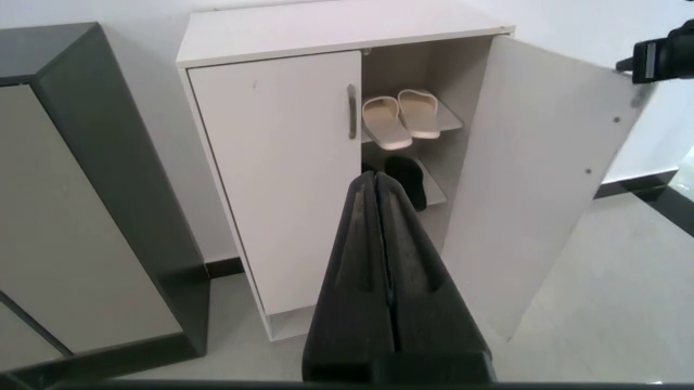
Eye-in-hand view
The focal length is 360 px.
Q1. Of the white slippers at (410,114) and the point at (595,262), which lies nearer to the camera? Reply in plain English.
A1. That's the white slippers at (410,114).

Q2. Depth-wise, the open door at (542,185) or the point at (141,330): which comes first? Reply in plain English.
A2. It's the open door at (542,185).

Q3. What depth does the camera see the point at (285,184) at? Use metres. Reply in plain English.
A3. 0.634 metres, roughly.

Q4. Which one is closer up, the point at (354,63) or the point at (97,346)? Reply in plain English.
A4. That's the point at (354,63).

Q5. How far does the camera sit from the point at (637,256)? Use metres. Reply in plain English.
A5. 1.173 metres.

